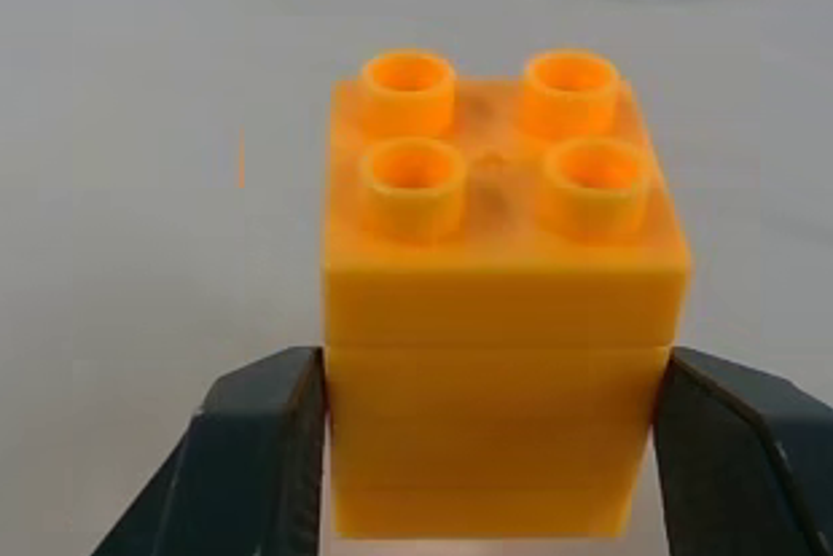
Operator: How long is the orange cube from one end to the other, in inches? A rough figure will do.
Robot: 2 inches
